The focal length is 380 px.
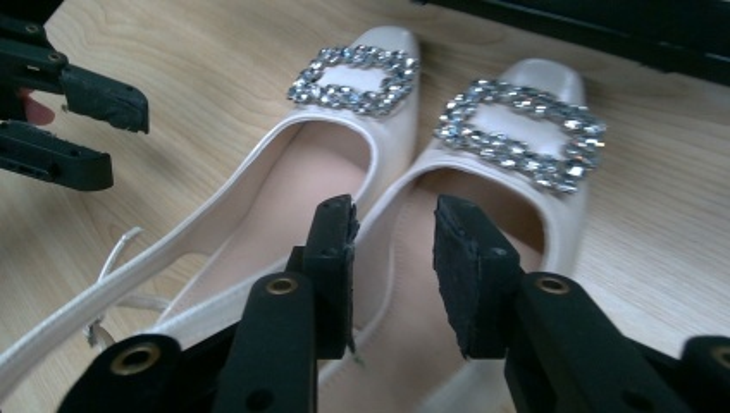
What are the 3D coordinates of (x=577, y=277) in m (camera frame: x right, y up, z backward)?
(0.087, -0.029, -0.151)

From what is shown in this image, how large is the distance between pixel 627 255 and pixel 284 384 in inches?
5.98

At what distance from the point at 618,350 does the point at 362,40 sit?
0.562 feet

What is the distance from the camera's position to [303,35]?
0.25 m

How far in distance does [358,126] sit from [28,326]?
0.27 m

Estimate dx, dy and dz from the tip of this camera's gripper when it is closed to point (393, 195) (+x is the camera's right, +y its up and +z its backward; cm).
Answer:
(0.3, 1.1, -3.9)

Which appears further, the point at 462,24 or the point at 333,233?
the point at 462,24

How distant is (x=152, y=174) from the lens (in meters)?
0.25

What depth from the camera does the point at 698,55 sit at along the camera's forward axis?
15.3 cm

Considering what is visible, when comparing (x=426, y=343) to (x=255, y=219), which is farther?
(x=255, y=219)

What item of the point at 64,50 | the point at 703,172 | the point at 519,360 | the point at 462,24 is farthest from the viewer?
the point at 64,50

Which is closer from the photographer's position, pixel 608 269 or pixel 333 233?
pixel 333 233

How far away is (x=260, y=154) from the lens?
0.606 feet

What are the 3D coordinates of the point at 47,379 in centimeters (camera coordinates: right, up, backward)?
(-19.4, -10.6, -22.8)

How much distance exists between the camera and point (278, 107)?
23.5 cm

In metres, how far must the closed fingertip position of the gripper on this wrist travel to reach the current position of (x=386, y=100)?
0.07

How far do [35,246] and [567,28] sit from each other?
0.37 metres

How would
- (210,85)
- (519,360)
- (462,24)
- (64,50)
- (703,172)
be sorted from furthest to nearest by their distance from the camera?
(64,50) → (210,85) → (462,24) → (703,172) → (519,360)

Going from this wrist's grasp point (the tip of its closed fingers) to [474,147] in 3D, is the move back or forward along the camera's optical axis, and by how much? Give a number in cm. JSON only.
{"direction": "forward", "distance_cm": 2.4}

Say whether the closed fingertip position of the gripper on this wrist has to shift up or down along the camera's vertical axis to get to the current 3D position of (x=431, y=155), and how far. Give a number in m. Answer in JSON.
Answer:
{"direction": "up", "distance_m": 0.026}

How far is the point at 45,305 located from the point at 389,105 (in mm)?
265

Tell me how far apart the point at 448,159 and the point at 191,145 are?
0.18m

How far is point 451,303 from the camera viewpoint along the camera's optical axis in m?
0.09

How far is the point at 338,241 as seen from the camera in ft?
0.26

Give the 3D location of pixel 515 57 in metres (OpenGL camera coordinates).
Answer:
(0.078, 0.076, -0.192)

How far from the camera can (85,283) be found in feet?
0.80

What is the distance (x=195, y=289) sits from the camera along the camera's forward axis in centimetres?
21.1
